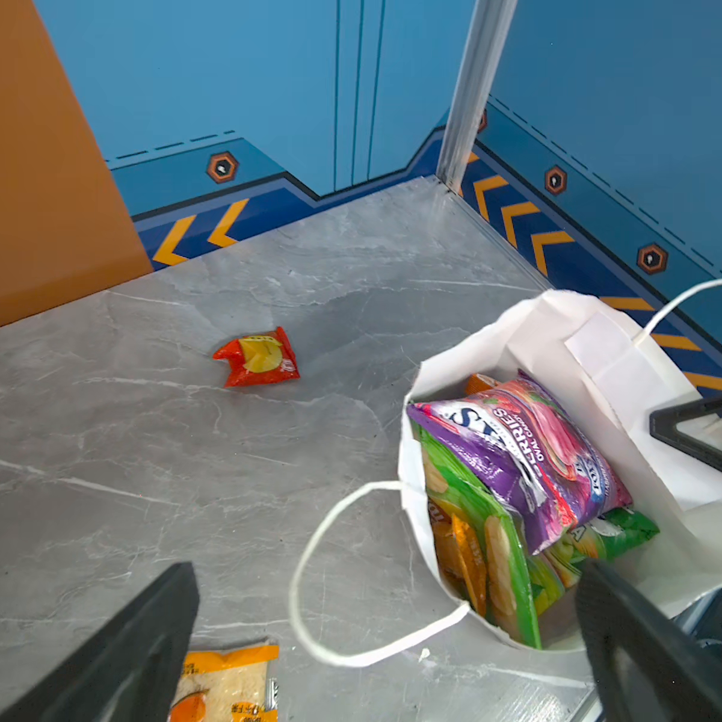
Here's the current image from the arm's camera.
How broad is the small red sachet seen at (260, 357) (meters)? About 0.080 m across.
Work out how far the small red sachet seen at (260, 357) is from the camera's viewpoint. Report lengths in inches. Roughly 20.0 in from the viewpoint.
